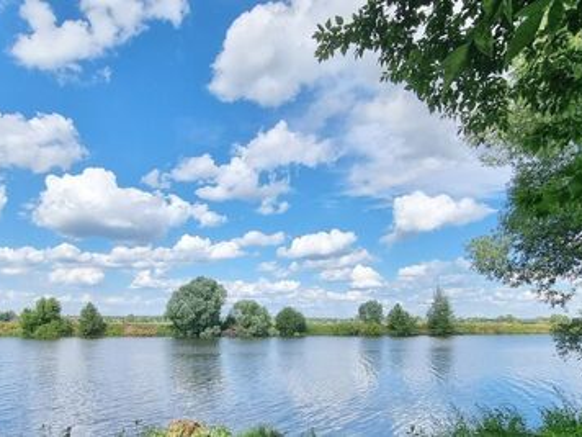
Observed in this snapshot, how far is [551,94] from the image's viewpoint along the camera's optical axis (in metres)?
4.89

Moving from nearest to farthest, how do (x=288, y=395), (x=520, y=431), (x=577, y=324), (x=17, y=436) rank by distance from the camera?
1. (x=520, y=431)
2. (x=577, y=324)
3. (x=17, y=436)
4. (x=288, y=395)

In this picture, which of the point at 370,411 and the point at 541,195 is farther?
the point at 370,411

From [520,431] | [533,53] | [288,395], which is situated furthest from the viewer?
[288,395]

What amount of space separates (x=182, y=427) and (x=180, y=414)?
13.7 m

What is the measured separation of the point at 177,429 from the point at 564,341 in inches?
427

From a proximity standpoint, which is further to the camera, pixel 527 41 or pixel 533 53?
pixel 533 53

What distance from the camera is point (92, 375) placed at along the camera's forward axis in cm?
4590

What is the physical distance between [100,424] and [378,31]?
2610 centimetres

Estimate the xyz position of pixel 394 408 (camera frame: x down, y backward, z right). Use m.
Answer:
(9.45, -30.68, 5.14)

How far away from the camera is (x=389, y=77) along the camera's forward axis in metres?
5.55

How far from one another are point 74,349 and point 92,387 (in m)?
39.6

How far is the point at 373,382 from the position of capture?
41.3m

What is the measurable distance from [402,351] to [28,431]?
53198 millimetres

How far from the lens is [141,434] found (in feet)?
60.7

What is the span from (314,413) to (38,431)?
12.5 meters

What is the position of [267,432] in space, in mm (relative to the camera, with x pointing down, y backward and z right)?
(6512, -18533, -736)

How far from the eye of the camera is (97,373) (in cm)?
4691

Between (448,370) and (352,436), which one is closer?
(352,436)

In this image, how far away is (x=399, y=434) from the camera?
24.2 metres

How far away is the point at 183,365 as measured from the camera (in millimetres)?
53163

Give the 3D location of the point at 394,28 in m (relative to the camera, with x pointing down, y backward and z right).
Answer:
(-1.61, -5.24, 0.88)

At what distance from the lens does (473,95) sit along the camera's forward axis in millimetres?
5270
